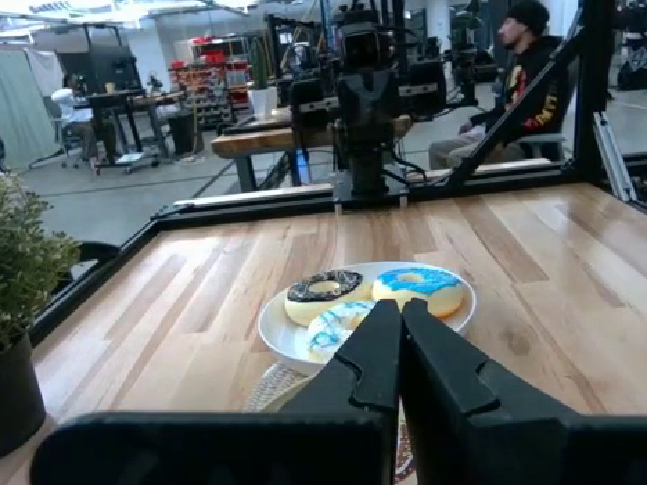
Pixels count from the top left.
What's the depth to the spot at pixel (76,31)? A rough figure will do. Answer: 446 cm
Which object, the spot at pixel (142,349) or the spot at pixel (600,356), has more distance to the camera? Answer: the spot at pixel (142,349)
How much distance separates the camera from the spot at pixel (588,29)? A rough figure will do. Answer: 64 cm
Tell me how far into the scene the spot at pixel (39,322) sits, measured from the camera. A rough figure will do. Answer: 52 cm
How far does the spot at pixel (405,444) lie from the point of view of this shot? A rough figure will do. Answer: 28 cm
